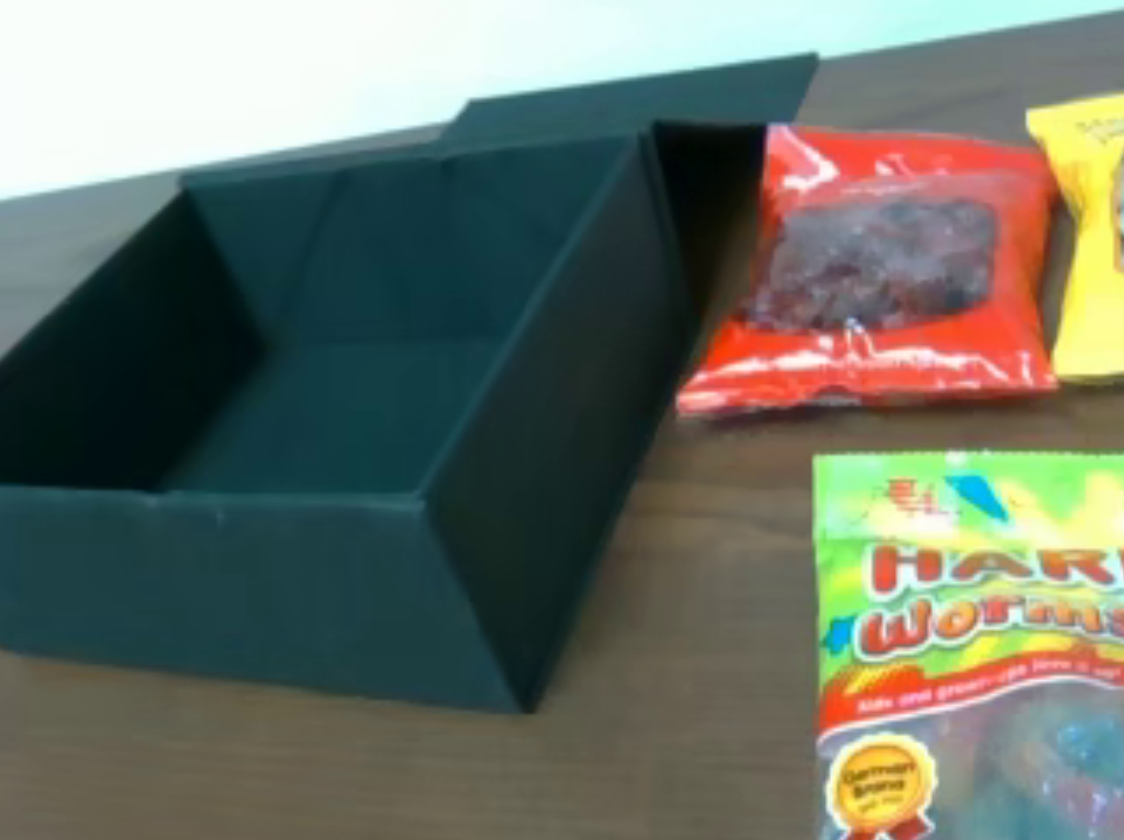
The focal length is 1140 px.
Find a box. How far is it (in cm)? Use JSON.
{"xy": [250, 393], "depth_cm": 45.7}
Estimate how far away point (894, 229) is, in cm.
37.6
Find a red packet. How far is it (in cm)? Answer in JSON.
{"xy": [887, 309], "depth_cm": 34.7}
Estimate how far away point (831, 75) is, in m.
0.547
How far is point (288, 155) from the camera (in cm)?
67.9
